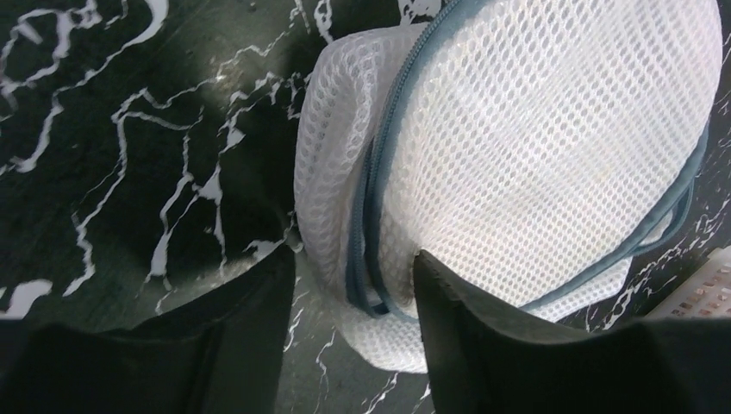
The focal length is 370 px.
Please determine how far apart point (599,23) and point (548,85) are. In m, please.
0.024 m

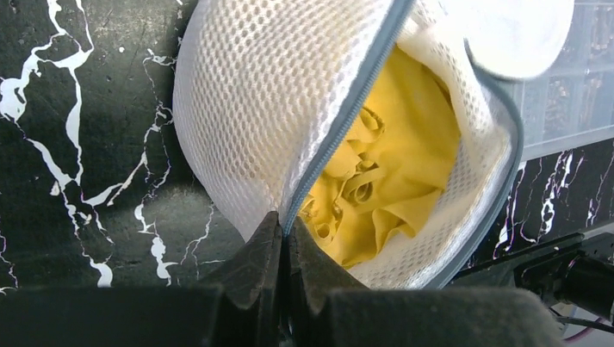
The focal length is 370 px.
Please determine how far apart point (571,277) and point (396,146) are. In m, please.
0.397 m

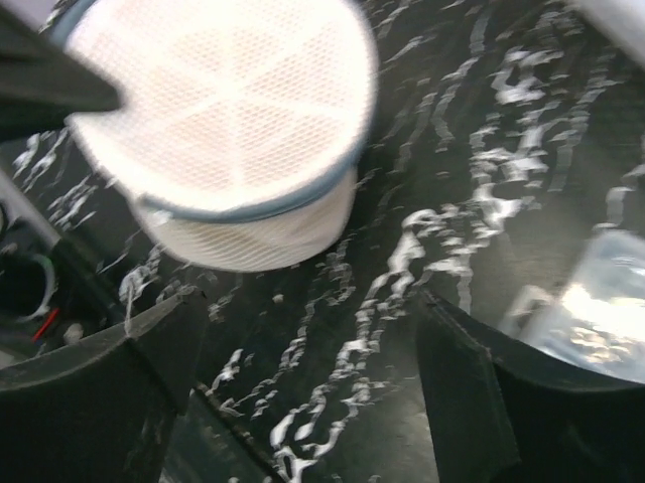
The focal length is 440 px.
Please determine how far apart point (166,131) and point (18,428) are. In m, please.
0.178 m

